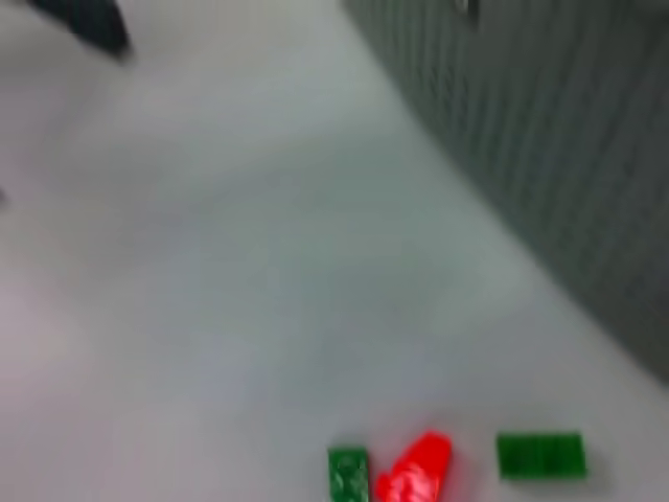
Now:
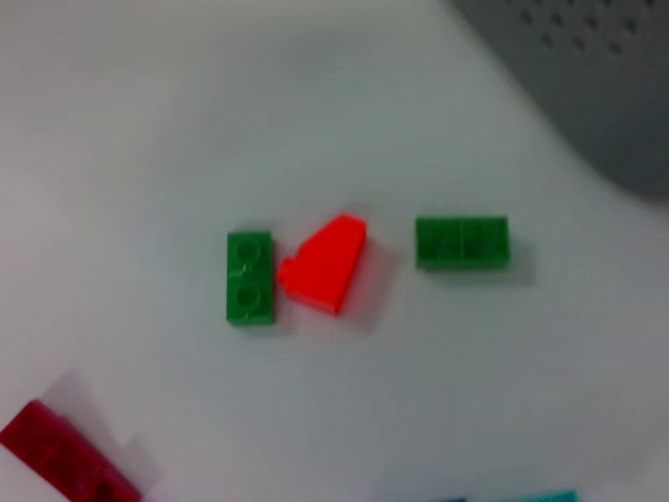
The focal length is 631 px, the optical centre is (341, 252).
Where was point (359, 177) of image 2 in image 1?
[440, 391]
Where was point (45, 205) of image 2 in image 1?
[174, 425]
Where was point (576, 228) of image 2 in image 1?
[646, 437]
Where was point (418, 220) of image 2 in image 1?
[499, 437]
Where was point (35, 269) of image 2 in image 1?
[165, 485]
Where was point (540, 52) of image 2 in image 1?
[593, 288]
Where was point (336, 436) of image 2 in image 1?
out of view
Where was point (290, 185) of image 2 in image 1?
[380, 400]
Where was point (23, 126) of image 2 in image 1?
[156, 354]
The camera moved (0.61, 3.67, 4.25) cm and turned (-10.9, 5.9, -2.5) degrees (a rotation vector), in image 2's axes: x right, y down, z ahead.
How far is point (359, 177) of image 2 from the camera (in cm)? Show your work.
Match in image 1: (440, 391)
Lens distortion: small
Corrected for the turn = (440, 391) rotated by (10.9, -5.9, 2.5) degrees = (369, 271)
Disparity in y = 271 - 177 = 94 px
Pixels from centre = 271 - 252 = 19 px
Depth = (focal length * move down - pixels from centre * move ahead) / disparity = (631 * 3.67 - 19 * 4.25) / 94 = (2315.77 - 80.75) / 94 = 2235.02 / 94 = 23.8 cm
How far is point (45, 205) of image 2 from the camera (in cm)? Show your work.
Match in image 1: (174, 425)
Lens distortion: small
Corrected for the turn = (174, 425) rotated by (10.9, -5.9, 2.5) degrees = (104, 296)
Disparity in y = 296 - 205 = 91 px
Pixels from centre = 296 - 252 = 44 px
Depth = (focal length * move down - pixels from centre * move ahead) / disparity = (631 * 3.67 - 44 * 4.25) / 91 = (2315.77 - 187) / 91 = 2128.77 / 91 = 23.4 cm
